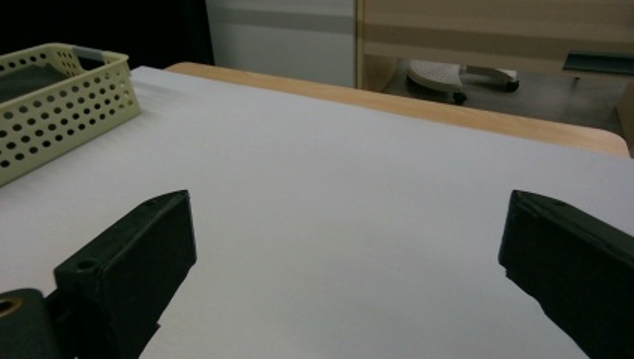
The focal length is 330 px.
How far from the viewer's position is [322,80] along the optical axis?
1.655 meters

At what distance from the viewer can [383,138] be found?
0.393 metres

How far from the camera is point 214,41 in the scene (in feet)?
6.172

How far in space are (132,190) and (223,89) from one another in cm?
26.3

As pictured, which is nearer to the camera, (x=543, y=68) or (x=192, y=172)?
(x=192, y=172)

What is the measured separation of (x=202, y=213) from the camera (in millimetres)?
312

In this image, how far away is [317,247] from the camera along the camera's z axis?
0.883 ft

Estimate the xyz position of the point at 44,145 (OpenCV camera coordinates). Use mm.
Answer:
(-332, -41, 393)

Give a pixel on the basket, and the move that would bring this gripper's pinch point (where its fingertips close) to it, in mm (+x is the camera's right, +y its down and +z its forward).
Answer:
(68, 105), offset (-316, -98, 286)

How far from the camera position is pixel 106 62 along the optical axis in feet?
1.547

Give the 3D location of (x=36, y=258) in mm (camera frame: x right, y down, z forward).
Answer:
(-243, 69, 281)

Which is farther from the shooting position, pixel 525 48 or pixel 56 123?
pixel 525 48

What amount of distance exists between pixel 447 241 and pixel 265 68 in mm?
1721

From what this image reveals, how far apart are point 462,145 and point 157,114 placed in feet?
1.403

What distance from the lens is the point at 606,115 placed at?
1544mm

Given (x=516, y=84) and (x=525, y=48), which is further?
(x=516, y=84)

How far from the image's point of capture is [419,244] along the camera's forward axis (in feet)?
0.868

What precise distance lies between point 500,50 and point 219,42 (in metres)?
1.444
